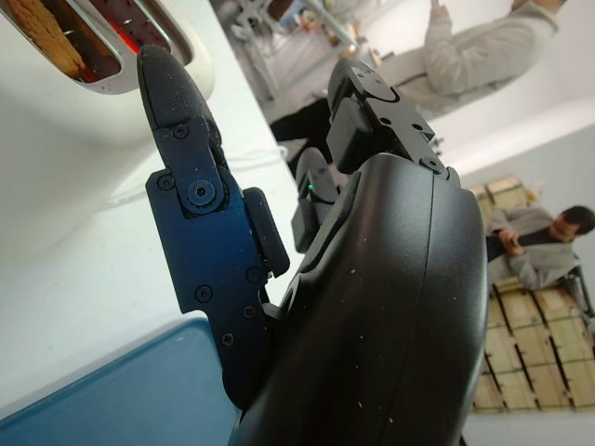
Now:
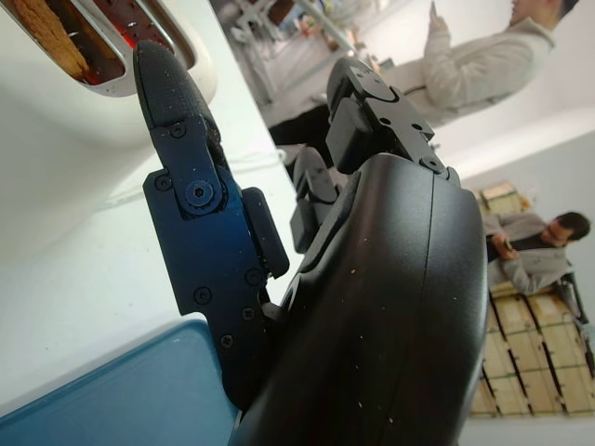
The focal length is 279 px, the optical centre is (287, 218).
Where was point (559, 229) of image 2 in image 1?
[565, 225]
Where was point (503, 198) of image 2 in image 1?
[508, 192]
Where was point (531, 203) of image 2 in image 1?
[537, 196]
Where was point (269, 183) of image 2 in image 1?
[270, 181]
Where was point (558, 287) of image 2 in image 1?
[565, 281]
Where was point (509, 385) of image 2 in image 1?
[515, 380]
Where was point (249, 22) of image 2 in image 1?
[249, 19]
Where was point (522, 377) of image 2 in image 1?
[528, 372]
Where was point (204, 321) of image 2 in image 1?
[206, 320]
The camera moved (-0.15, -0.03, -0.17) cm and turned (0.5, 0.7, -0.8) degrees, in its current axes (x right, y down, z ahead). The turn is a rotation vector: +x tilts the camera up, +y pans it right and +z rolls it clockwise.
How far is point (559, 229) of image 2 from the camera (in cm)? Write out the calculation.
In image 1: (565, 225)
Lens distortion: small
Corrected for the turn = (565, 225) rotated by (-0.5, -0.7, 0.8) degrees = (558, 231)
Disparity in y = 231 - 229 = 2 px, too small to triangulate
Depth by eye ≈ 216.6 cm
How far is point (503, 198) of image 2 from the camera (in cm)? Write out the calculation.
In image 1: (508, 192)
Lens distortion: small
Corrected for the turn = (508, 192) rotated by (-0.5, -0.7, 0.8) degrees = (503, 198)
Disparity in x = 503 - 503 = 0 px, too small to triangulate
Depth by eye ≈ 295.8 cm
